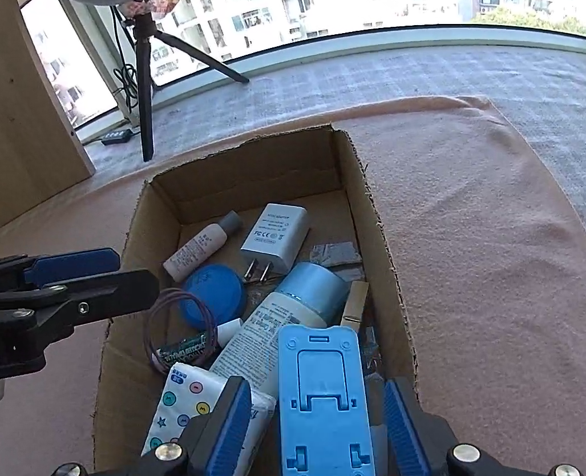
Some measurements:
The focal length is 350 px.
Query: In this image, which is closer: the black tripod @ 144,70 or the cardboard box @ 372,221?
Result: the cardboard box
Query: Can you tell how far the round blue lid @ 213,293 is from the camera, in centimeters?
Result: 24.4 centimeters
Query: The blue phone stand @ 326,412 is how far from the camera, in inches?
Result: 4.3 inches
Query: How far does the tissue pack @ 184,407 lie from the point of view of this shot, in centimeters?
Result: 14.8 centimeters
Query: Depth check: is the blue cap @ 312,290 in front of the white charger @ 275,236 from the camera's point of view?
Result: yes
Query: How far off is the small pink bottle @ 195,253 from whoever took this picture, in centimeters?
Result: 26.6 centimeters
